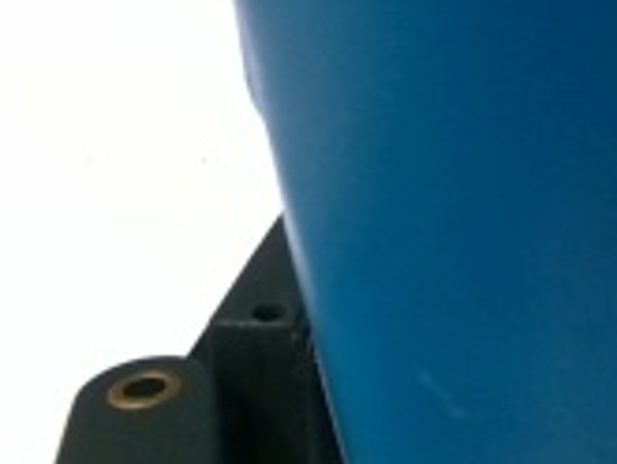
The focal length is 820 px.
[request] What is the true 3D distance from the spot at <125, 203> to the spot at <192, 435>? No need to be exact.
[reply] 182 mm
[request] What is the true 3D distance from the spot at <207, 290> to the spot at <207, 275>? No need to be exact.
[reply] 5 mm
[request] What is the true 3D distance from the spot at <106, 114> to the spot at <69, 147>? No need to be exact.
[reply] 18 mm
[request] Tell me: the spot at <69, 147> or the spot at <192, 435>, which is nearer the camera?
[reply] The spot at <192, 435>
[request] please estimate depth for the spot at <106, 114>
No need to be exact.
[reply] 282 mm
